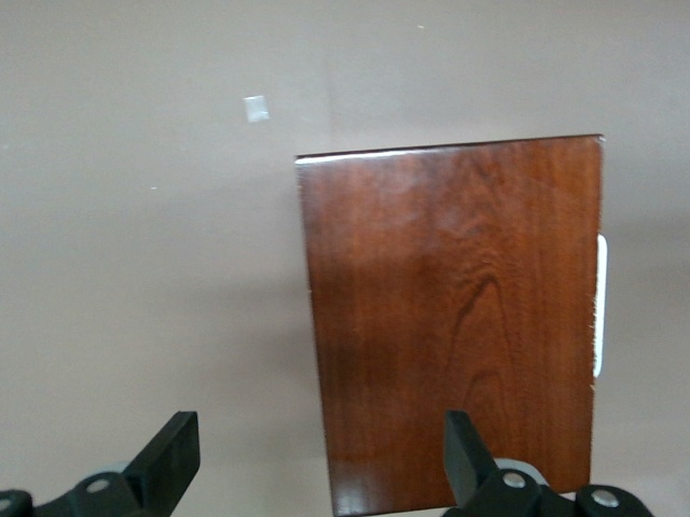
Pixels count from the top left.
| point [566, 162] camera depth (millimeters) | 347 |
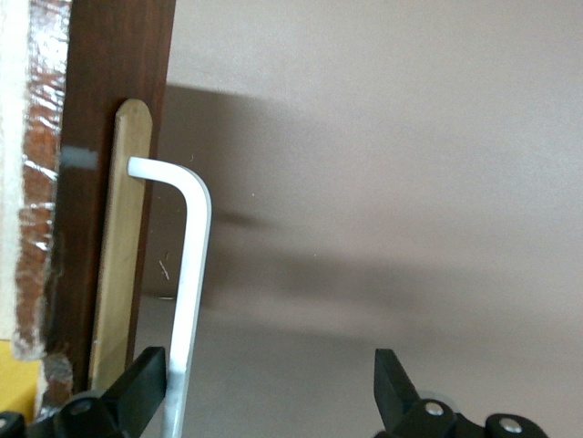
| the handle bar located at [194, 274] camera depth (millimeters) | 136 |
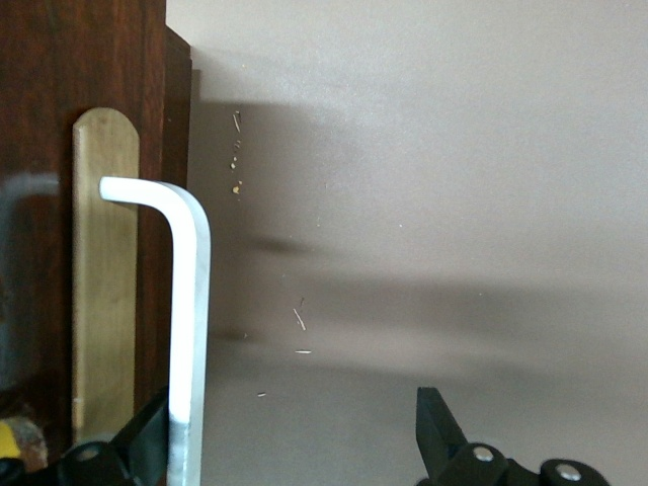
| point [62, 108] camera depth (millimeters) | 123 |
